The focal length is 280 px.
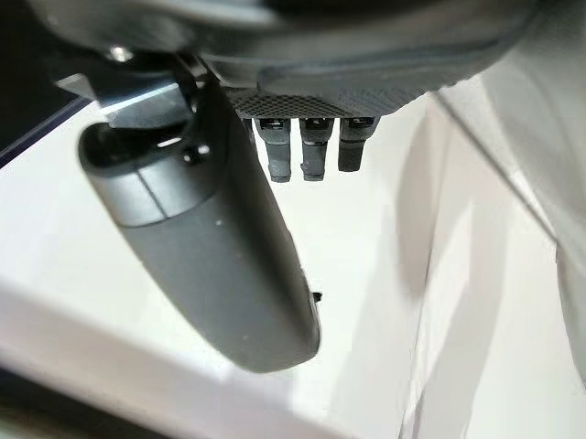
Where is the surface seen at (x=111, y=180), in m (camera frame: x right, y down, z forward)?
(-0.033, -0.009, 0.051)

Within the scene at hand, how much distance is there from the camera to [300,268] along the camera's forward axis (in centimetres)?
8.4

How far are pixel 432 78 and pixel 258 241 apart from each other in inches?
2.09

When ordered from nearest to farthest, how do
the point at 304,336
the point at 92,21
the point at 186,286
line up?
the point at 92,21 → the point at 186,286 → the point at 304,336

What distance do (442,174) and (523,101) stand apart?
612mm

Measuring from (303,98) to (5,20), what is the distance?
20.0 cm

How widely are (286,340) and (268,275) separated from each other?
0.086ft

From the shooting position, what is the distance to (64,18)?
0.137ft

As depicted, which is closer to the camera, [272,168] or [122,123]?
[122,123]

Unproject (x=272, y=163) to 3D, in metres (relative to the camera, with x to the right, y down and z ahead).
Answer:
(-0.012, -0.043, 0.178)

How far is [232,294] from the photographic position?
0.07 meters

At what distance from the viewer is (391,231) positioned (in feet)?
1.74

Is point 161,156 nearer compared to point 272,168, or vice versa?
point 161,156

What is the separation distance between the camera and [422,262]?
20.91 inches

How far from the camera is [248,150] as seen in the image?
6.4 cm

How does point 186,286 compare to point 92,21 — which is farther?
point 186,286

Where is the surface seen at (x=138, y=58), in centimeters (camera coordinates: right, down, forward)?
(-2.7, -3.1, 5.0)

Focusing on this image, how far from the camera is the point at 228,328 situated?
7.3 centimetres

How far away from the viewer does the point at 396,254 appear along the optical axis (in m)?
0.52

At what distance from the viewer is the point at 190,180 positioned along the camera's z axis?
53mm

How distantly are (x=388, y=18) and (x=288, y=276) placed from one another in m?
0.06

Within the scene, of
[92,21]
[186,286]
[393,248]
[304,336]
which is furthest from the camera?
[393,248]
